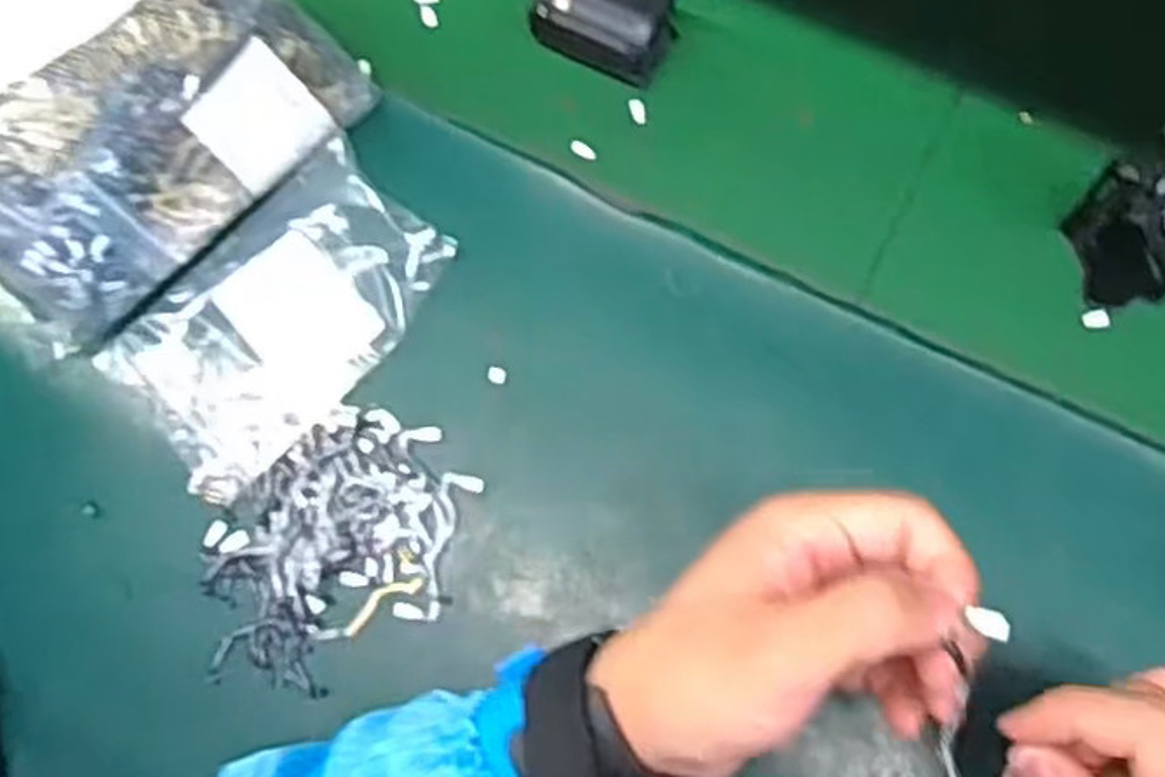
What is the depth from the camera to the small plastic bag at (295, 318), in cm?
49.2
